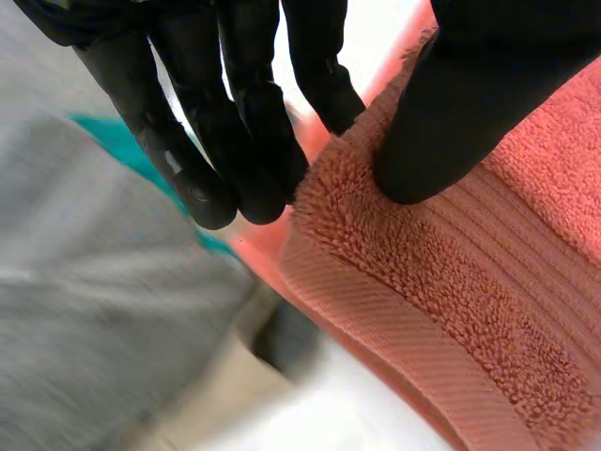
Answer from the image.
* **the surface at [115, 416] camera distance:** 8.2in
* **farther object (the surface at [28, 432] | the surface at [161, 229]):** The surface at [161, 229]
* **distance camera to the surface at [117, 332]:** 8.6in
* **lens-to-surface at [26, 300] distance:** 8.6in
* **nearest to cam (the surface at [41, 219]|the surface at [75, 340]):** The surface at [75, 340]
